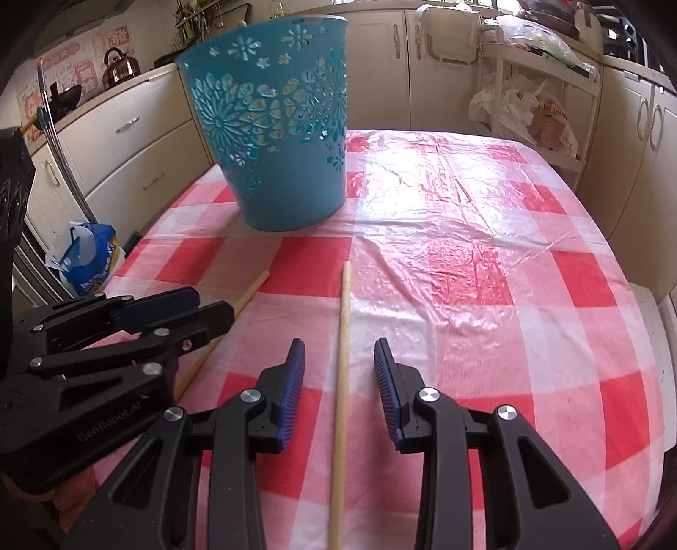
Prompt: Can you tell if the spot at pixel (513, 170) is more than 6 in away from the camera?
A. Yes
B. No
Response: A

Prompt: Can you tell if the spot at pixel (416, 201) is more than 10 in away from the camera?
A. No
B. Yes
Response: A

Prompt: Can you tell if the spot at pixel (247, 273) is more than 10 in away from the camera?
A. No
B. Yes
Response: A

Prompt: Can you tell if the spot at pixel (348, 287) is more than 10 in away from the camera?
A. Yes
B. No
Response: B

